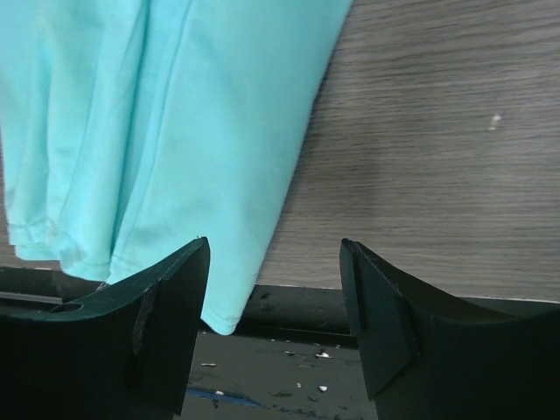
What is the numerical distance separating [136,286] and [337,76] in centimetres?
13.8

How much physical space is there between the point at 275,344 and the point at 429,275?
115mm

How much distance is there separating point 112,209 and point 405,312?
204mm

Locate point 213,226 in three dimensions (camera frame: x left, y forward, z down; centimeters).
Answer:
(4.2, 21.5, 1.0)

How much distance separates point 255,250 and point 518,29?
0.169 meters

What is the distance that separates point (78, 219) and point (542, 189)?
0.884 feet

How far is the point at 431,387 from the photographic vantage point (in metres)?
0.067

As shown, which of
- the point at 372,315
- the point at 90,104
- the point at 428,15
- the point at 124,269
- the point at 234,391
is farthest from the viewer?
the point at 234,391

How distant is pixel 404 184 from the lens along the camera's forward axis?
180 mm

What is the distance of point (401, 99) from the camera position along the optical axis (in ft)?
0.552

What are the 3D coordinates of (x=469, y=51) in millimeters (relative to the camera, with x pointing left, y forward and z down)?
(-86, 154, -72)

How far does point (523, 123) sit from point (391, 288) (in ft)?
0.399

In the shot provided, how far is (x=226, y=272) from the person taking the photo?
0.220m

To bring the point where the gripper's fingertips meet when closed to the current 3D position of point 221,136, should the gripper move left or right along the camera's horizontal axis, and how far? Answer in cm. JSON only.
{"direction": "left", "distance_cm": 3.1}

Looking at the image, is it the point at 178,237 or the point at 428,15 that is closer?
the point at 428,15

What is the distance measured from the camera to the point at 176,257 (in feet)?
0.389

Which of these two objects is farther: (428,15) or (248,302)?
(248,302)

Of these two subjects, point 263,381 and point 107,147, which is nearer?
point 107,147

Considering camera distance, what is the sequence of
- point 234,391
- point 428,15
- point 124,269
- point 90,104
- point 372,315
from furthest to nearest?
point 234,391 → point 124,269 → point 90,104 → point 428,15 → point 372,315

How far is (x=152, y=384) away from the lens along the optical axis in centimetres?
8.7

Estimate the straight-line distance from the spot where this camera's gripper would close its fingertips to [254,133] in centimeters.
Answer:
7.2

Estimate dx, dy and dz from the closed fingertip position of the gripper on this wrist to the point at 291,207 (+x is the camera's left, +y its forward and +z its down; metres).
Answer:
(-0.009, 0.054, -0.019)

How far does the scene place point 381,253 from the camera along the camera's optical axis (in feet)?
0.642

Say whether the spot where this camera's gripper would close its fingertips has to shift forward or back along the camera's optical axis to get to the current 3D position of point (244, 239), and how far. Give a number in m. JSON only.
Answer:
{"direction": "forward", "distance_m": 0.061}

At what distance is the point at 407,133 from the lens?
0.172 metres

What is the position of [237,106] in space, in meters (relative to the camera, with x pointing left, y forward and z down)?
(0.024, 0.186, -0.056)

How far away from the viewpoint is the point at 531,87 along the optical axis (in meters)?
0.151
